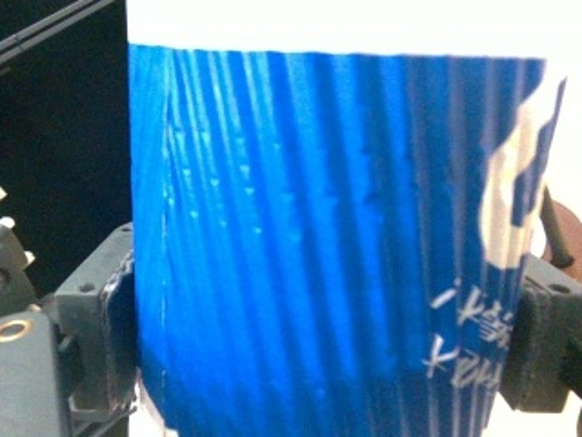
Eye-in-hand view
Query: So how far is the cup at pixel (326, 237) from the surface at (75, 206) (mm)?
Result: 1124 mm
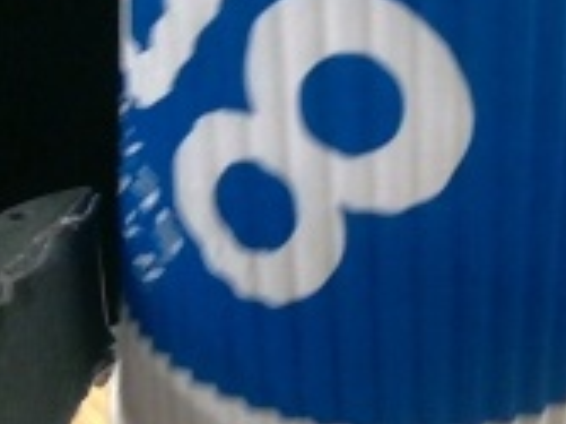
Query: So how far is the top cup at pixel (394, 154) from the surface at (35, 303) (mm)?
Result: 42 mm
